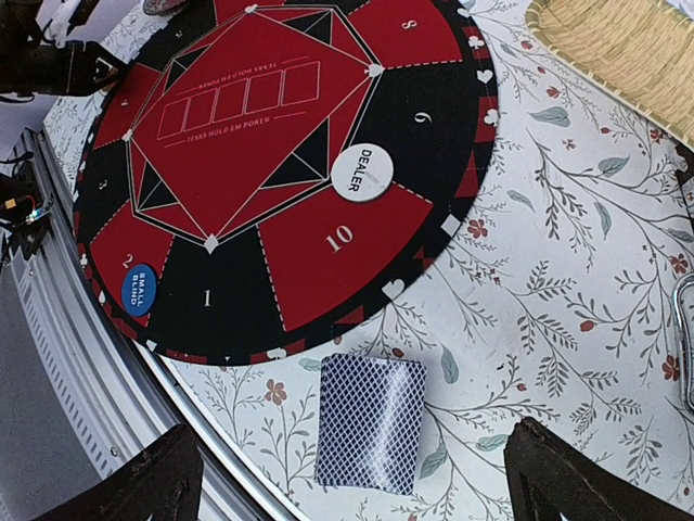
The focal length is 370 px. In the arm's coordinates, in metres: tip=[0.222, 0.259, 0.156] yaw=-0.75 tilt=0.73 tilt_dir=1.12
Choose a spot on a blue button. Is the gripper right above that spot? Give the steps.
Blue button: at (138, 293)
Going straight down, the gripper lands at: (405, 395)
Gap right in the picture: about -0.240 m
Gap up in the picture: about 0.074 m
Picture right, in the arm's axes = (cos(yaw), sin(yaw)) = (cos(-0.75), sin(-0.75)) = (0.732, -0.682)
Picture up, in the arm's axes = (-sin(yaw), cos(yaw)) = (0.682, 0.732)
Move = gap right * picture right + gap up * picture up = -0.240 * (0.732, -0.682) + 0.074 * (0.682, 0.732) = (-0.125, 0.218) m
Target = tip + move = (0.222, 0.259) + (-0.125, 0.218) = (0.097, 0.477) m
Length of the move = sqrt((-0.125)^2 + 0.218^2) = 0.251 m
Lined up (within 0.02 m)? 0.251 >= 0.02, so no
